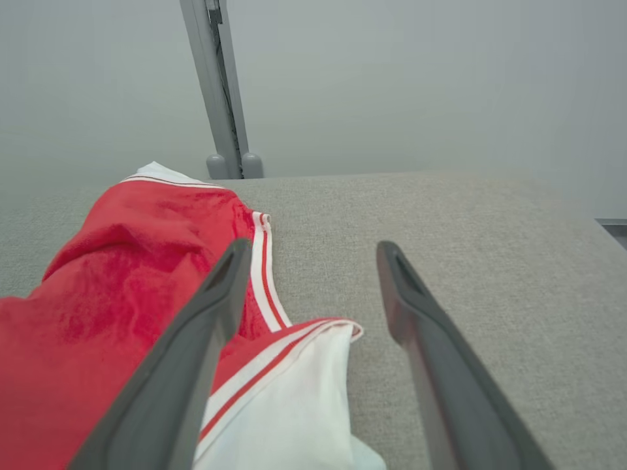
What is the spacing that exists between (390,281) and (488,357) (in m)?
0.16

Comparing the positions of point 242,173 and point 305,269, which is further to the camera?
point 242,173

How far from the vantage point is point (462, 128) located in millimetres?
604

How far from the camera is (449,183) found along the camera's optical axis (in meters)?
0.36

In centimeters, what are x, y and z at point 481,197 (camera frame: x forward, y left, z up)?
(33.6, -17.8, 4.0)

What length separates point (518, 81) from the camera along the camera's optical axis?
54.1 centimetres

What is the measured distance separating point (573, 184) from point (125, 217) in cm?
85.6

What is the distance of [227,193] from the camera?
304mm

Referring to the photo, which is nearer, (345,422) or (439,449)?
(439,449)

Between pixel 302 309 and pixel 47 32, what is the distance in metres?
0.60

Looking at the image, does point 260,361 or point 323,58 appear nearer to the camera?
point 260,361

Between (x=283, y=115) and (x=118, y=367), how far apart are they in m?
0.50

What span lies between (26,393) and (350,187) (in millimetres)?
303

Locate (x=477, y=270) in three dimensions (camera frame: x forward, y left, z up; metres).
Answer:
(0.256, -0.132, -0.029)

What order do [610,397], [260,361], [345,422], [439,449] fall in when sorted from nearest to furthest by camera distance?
[439,449] → [345,422] → [260,361] → [610,397]

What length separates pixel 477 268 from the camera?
25.7 centimetres

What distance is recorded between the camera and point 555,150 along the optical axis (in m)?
0.63

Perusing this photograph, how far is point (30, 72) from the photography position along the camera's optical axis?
20.41 inches

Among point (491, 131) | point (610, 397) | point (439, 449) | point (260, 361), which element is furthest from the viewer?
point (491, 131)

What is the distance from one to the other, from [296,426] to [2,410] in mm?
147

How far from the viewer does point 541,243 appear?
0.28 m

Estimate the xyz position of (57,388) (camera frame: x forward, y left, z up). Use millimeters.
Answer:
(161, 131, -79)

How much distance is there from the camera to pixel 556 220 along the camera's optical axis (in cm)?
30.8
